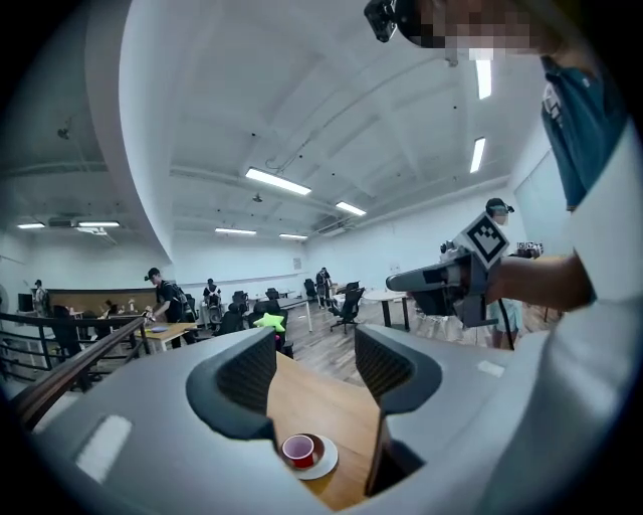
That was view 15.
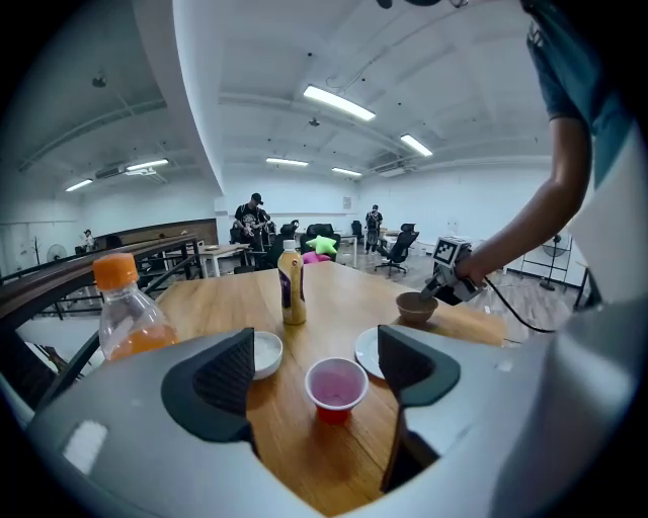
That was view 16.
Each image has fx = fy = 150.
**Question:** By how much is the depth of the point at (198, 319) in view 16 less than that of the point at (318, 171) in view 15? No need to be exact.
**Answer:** 10 feet

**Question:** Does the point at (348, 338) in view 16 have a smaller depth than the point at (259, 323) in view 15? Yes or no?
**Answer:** yes

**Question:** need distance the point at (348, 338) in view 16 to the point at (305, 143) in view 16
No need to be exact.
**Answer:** approx. 17 feet

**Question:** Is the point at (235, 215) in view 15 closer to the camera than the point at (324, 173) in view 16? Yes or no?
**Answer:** yes

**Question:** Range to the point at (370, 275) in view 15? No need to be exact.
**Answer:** approx. 18 feet

